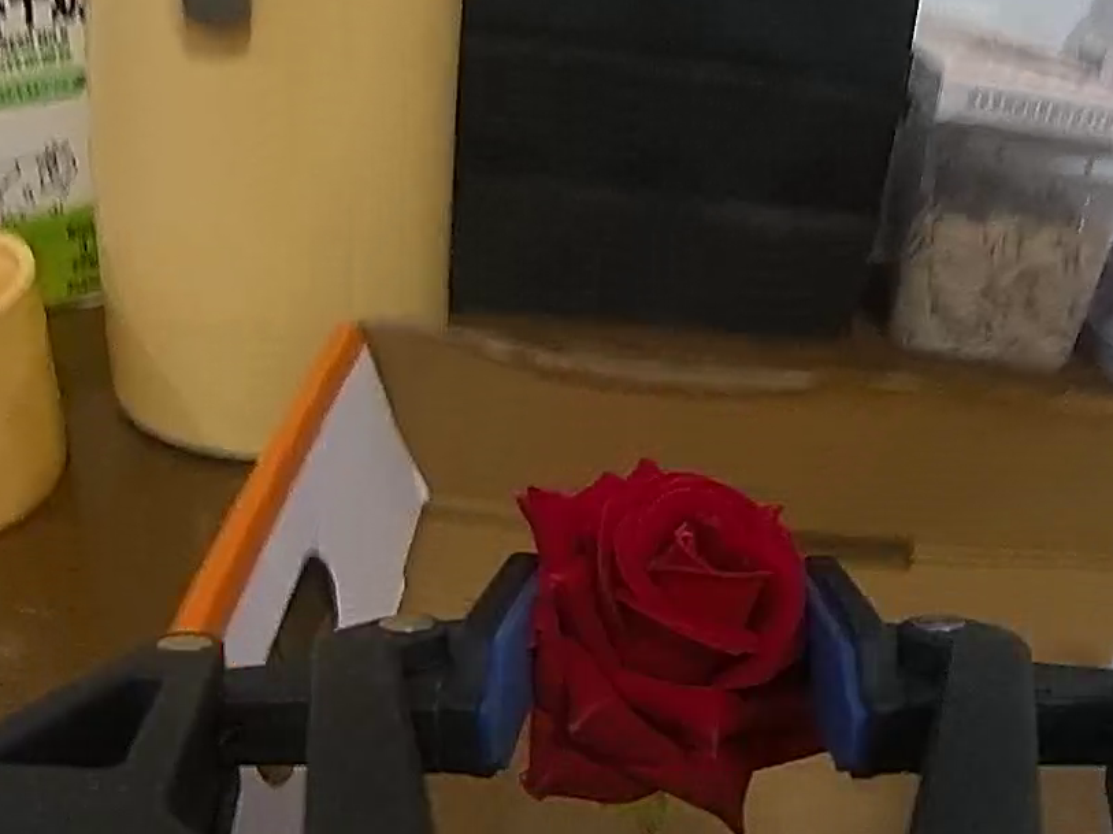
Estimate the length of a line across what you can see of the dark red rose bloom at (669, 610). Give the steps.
True size ~ 4.5 cm
Edge pixels: (667, 469), (673, 798)
Size in the image = sqrt((673 - 667)**2 + (798 - 469)**2) = 329 px
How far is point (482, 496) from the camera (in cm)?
33.4
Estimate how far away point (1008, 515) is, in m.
0.340
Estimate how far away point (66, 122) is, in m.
0.386
